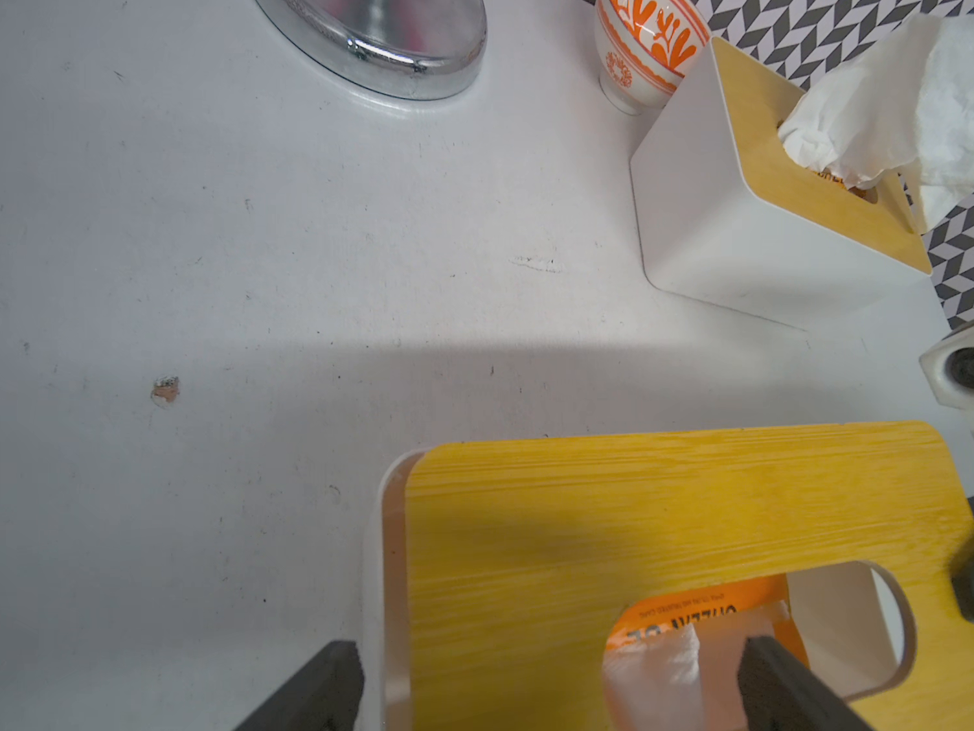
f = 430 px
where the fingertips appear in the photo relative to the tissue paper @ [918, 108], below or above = below
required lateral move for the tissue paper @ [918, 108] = right
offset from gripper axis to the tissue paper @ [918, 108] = 220 millimetres to the right, then 118 millimetres up
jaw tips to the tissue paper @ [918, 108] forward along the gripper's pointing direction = 231 millimetres
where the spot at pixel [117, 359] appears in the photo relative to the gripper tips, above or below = above
